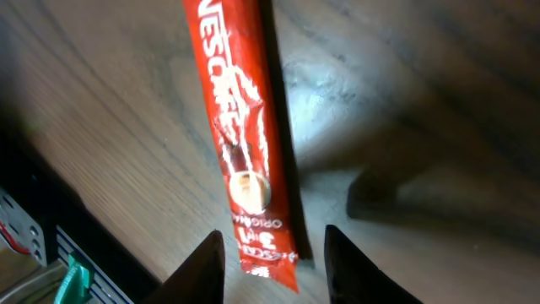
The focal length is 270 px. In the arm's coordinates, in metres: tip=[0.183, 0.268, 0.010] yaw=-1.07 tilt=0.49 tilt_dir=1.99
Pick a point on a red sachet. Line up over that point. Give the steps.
Red sachet: pixel (224, 20)
Where the gripper would land: (288, 223)
Error right in the image ≈ -0.021 m
Error up in the image ≈ 0.073 m
Image right, in the arm's axes = (cos(yaw), sin(yaw)) = (cos(-1.07), sin(-1.07)) = (0.480, -0.877)
Image up, in the arm's axes = (-sin(yaw), cos(yaw)) = (0.877, 0.480)
Move = error right × image right + error up × image up = -0.021 × (0.480, -0.877) + 0.073 × (0.877, 0.480) = (0.054, 0.053) m
Target = tip + move = (0.183, 0.268) + (0.054, 0.053) = (0.237, 0.321) m
Length of the move = √(0.054² + 0.053²) = 0.076 m
Already lined up (within 0.02 m)? 0.076 ≥ 0.02, so no
